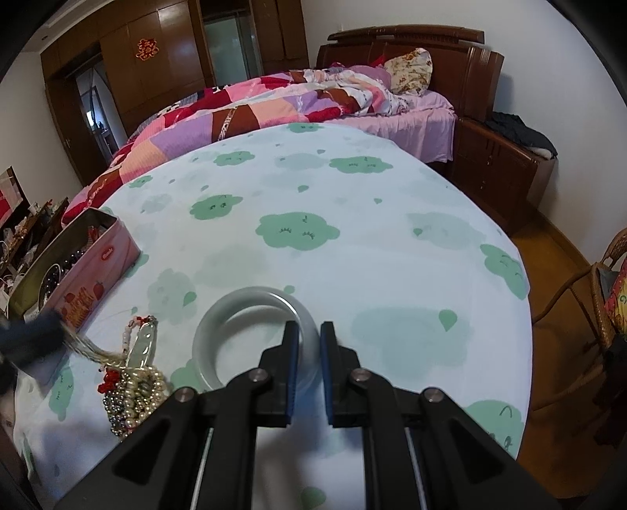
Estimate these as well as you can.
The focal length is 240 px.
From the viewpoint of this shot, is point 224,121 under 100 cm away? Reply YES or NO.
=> YES
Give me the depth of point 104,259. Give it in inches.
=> roughly 6.7 in
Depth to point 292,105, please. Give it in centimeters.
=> roughly 83.0 cm
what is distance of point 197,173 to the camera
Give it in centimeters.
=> roughly 30.6 cm
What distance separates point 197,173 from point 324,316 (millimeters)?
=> roughly 290 mm
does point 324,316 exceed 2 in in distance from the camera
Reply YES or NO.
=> YES
